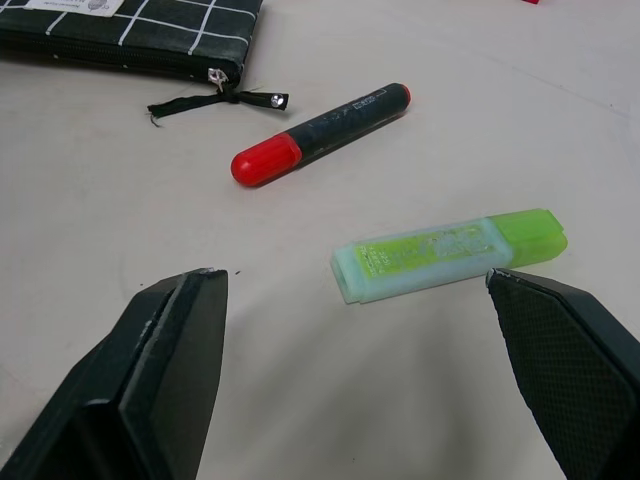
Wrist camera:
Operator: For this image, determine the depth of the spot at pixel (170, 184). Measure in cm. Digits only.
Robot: 18.7
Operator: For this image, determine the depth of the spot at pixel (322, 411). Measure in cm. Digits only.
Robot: 13.5
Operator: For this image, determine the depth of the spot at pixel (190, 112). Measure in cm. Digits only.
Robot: 21.9
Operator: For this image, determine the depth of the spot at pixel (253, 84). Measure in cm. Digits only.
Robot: 24.5
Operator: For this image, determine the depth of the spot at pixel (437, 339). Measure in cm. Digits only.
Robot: 15.4
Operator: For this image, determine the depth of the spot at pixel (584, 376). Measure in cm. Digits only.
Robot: 6.5
